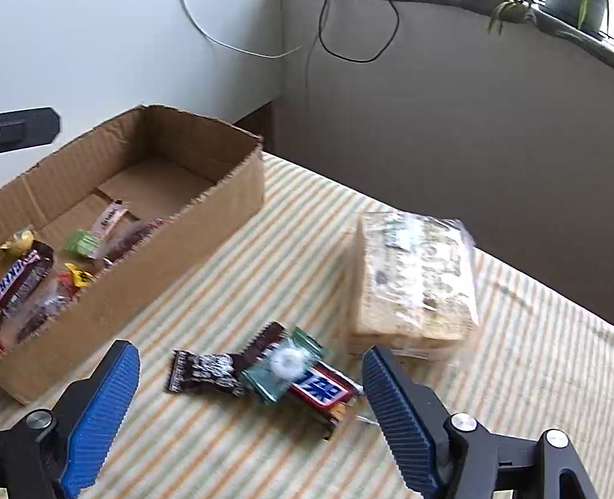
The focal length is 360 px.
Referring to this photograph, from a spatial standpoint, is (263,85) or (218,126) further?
(263,85)

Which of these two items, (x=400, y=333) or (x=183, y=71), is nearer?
(x=400, y=333)

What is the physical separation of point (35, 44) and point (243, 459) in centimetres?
45.1

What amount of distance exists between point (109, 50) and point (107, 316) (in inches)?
14.51

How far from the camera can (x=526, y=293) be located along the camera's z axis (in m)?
0.267

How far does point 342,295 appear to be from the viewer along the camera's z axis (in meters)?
0.259

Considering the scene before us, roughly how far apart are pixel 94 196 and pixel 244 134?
0.169 meters

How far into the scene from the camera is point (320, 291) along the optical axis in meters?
0.259

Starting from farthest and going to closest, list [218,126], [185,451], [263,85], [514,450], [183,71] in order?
[263,85] > [183,71] > [218,126] > [185,451] > [514,450]

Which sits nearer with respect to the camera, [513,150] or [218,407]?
[218,407]

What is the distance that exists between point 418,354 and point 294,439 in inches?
3.49

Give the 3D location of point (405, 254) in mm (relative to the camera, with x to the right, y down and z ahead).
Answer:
(67, 3, 239)

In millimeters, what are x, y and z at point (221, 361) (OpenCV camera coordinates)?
(-51, 68, 209)

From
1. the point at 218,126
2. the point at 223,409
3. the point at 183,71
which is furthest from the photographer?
the point at 183,71

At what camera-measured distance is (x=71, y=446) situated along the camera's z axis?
0.179ft

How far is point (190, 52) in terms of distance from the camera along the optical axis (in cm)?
48.8

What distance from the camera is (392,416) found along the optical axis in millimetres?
87

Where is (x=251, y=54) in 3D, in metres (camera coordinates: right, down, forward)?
(-0.094, -0.375, 0.613)

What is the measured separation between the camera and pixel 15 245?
0.229 meters

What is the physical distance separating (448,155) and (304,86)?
32.8cm

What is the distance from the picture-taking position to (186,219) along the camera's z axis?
0.712 feet

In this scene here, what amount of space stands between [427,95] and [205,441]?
0.628 meters

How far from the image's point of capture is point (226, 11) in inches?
19.88
